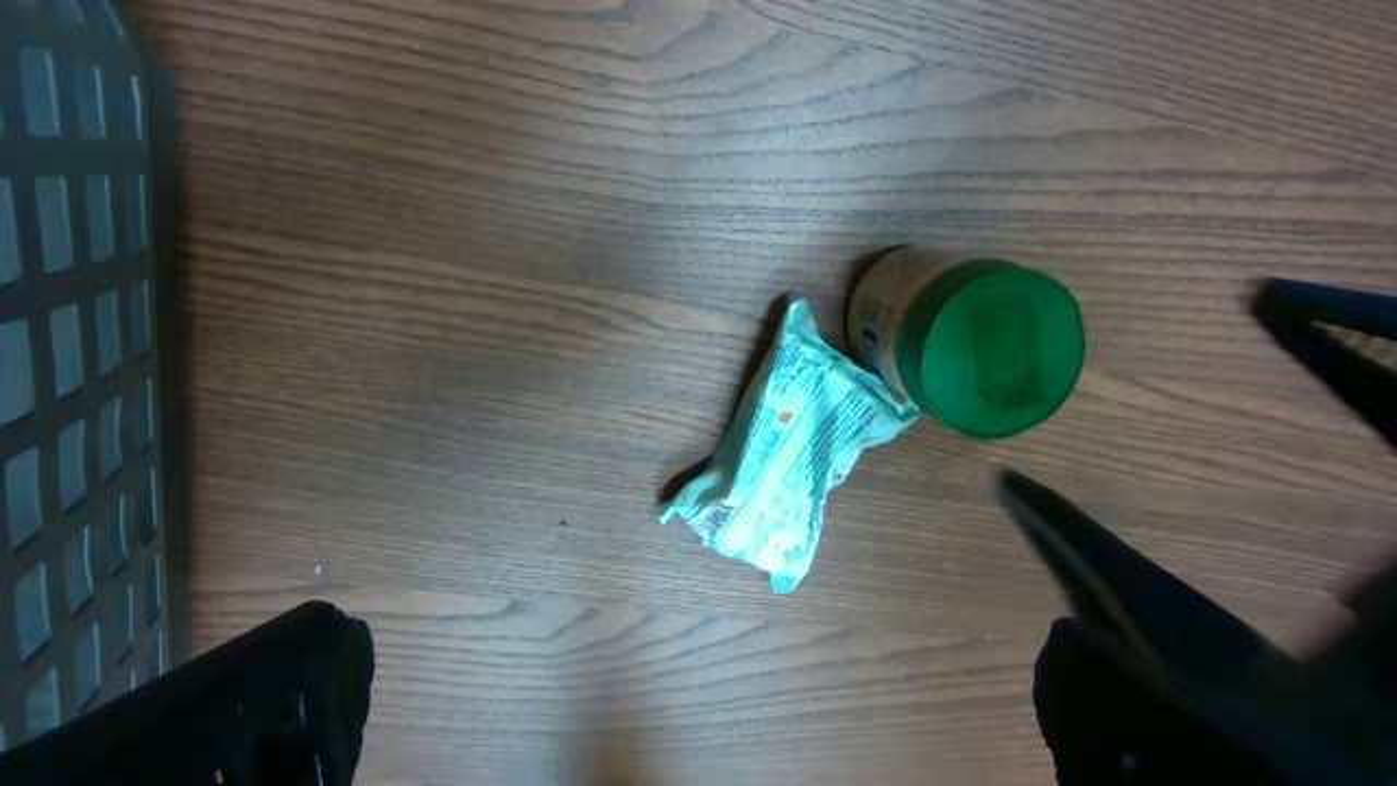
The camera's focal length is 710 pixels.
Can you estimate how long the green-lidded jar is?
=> End to end, the green-lidded jar spans about 0.094 m.
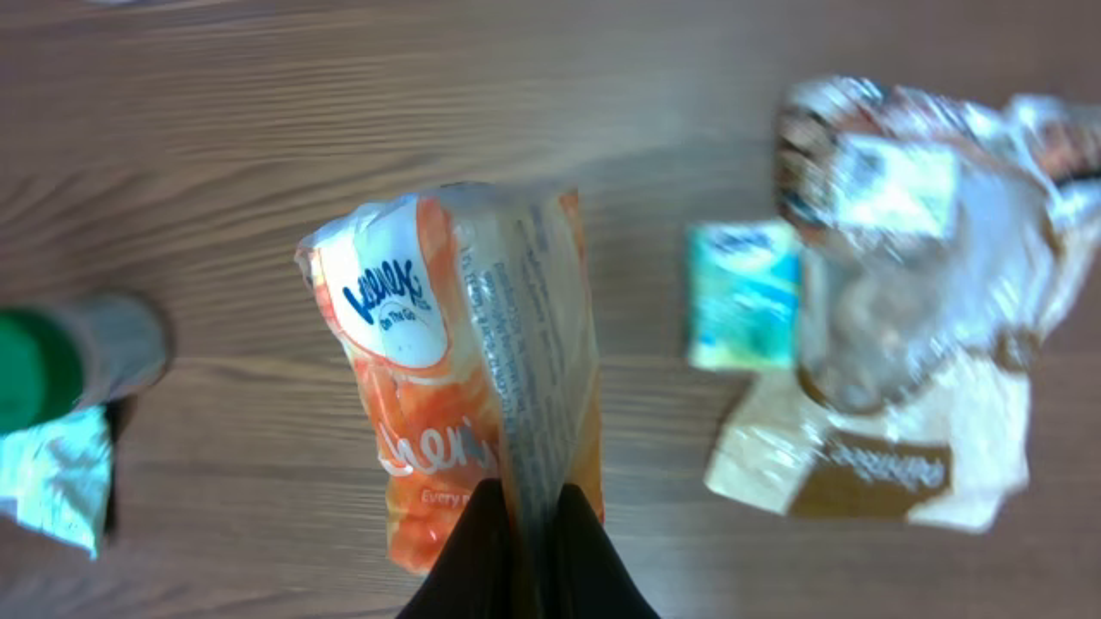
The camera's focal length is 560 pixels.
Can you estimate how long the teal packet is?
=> End to end, the teal packet spans about 0.073 m.
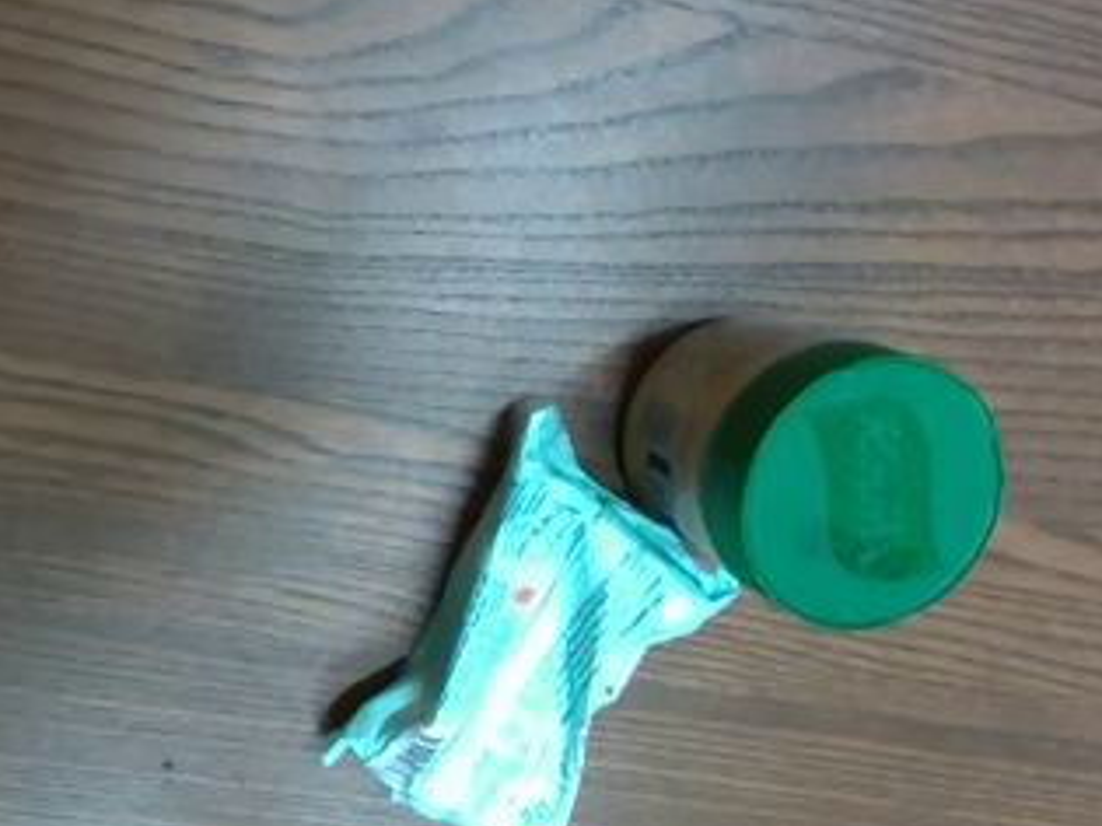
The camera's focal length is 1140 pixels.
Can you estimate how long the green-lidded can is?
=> End to end, the green-lidded can spans about 0.094 m.
